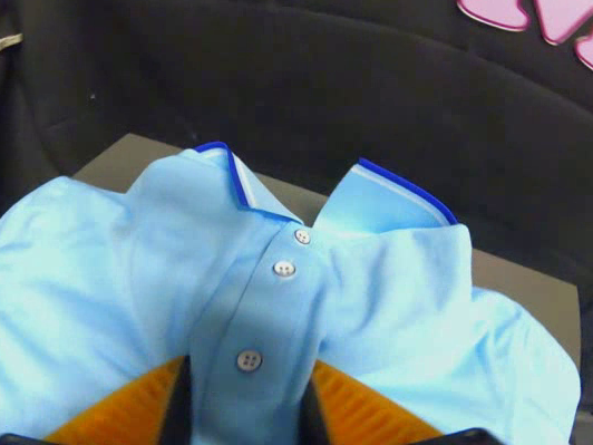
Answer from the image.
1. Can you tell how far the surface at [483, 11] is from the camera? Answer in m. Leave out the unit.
0.408
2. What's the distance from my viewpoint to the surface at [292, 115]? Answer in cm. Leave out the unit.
65.1
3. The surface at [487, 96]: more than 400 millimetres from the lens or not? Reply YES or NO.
YES
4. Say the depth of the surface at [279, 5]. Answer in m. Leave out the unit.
0.486
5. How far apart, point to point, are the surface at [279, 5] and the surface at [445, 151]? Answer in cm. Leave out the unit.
42.1
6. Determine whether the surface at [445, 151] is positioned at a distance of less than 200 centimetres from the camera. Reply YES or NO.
YES
